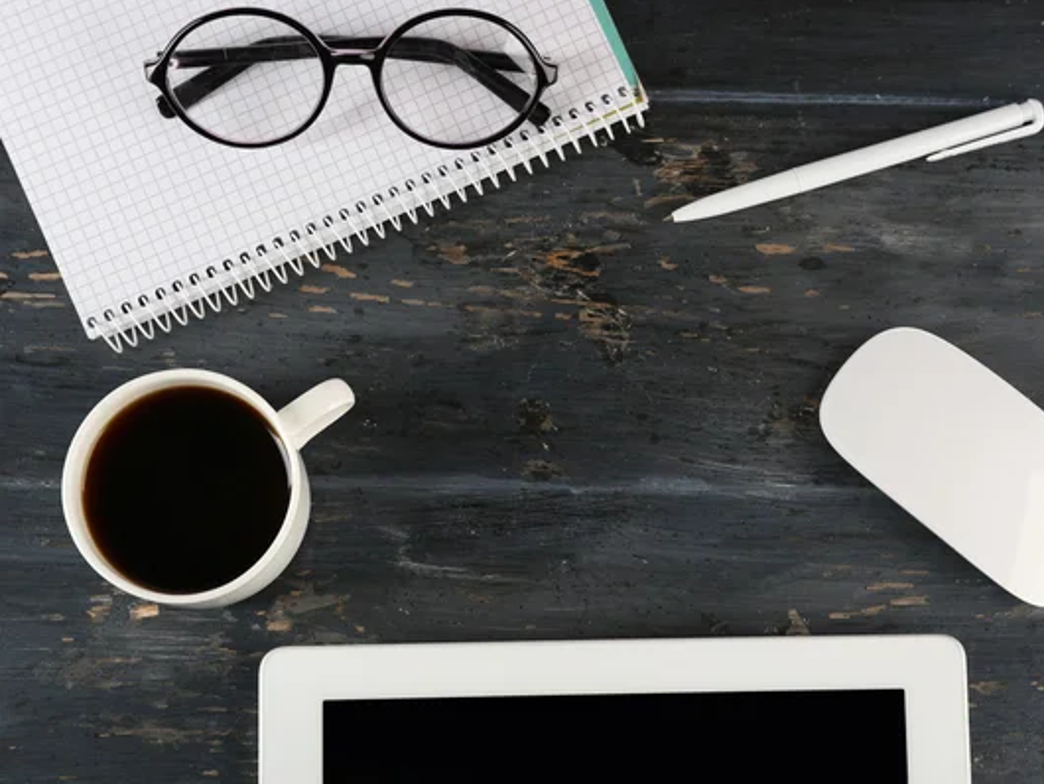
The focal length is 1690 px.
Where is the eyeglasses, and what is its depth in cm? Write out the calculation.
Location: (302, 64)
Opposite edges: (144, 71), (554, 79)
Apparent span = sqrt((554 - 144)^2 + (79 - 71)^2) = 410 px
Real span ≈ 14.0 cm
Depth = focal length * real span / apparent span = 1690 * 14.0 / 410 = 57.7 cm
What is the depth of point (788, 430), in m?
0.59
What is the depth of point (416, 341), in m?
0.59
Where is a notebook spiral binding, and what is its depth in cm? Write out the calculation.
Location: (363, 221)
Opposite edges: (103, 335), (635, 103)
Apparent span = sqrt((635 - 103)^2 + (335 - 103)^2) = 580 px
Real span ≈ 20.1 cm
Depth = focal length * real span / apparent span = 1690 * 20.1 / 580 = 58.6 cm
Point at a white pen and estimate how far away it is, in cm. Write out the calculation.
Location: (877, 160)
Opposite edges: (672, 215), (1043, 113)
Apparent span = sqrt((1043 - 672)^2 + (215 - 113)^2) = 385 px
Real span ≈ 13.3 cm
Depth = focal length * real span / apparent span = 1690 * 13.3 / 385 = 58.4 cm
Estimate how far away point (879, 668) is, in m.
0.54
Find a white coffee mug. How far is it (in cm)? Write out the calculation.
Location: (286, 436)
Opposite edges: (65, 522), (351, 406)
Apparent span = sqrt((351 - 65)^2 + (522 - 406)^2) = 309 px
Real span ≈ 9.9 cm
Depth = focal length * real span / apparent span = 1690 * 9.9 / 309 = 54.1 cm
